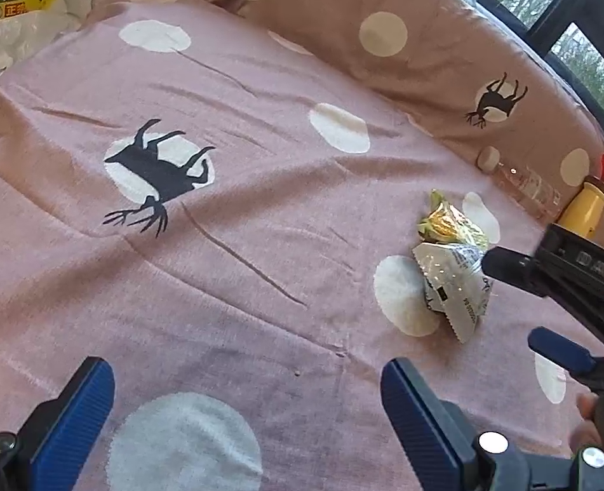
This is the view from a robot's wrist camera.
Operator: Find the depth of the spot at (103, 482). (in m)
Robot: Somewhere near 0.121 m.
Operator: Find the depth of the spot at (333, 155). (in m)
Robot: Somewhere near 0.329 m.
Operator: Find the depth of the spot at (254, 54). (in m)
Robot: Somewhere near 0.385 m.
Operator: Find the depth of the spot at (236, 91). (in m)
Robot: Somewhere near 0.323 m.
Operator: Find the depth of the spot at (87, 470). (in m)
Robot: Somewhere near 0.121 m.
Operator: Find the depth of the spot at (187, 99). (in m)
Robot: Somewhere near 0.284 m.
